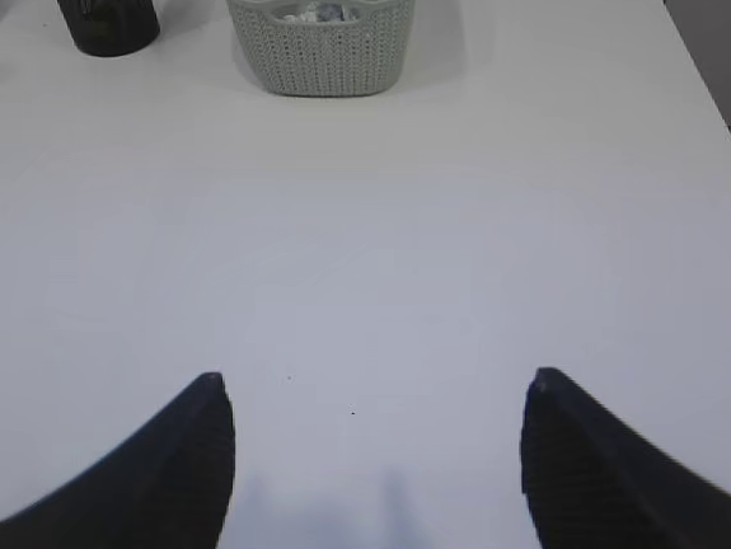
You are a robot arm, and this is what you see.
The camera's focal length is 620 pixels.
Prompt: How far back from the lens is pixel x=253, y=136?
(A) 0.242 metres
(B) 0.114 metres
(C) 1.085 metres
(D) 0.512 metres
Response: (D)

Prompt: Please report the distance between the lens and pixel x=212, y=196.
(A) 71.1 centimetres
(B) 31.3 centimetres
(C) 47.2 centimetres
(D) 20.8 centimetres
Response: (C)

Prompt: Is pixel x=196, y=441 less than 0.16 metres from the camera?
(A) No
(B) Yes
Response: (B)

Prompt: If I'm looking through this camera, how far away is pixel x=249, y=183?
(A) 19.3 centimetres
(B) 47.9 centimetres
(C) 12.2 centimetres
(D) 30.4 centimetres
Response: (B)

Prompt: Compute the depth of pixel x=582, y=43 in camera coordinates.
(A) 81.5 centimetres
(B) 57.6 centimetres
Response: (B)

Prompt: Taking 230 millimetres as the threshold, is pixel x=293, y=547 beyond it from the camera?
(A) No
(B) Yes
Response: (B)

